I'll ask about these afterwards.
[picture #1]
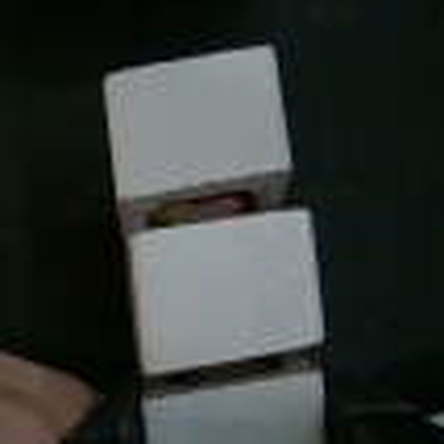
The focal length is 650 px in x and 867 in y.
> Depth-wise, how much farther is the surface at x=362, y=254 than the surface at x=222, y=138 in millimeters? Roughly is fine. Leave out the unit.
78
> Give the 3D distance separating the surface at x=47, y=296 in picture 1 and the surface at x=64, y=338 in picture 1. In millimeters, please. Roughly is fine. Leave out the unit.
10
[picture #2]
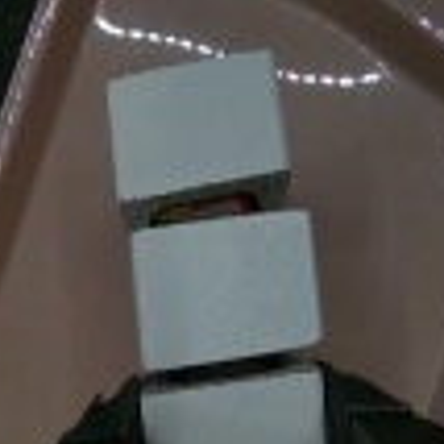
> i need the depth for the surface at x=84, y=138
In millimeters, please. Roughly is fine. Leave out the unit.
194
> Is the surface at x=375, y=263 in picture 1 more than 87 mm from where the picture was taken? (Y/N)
Y
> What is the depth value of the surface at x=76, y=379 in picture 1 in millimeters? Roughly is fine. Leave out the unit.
174
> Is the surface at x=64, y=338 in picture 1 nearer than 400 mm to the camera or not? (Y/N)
Y
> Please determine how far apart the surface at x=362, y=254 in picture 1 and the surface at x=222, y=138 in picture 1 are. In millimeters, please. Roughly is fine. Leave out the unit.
91
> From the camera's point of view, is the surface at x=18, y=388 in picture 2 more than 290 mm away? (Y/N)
N
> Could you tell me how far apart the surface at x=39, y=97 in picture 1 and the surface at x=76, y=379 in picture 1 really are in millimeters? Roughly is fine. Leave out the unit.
57
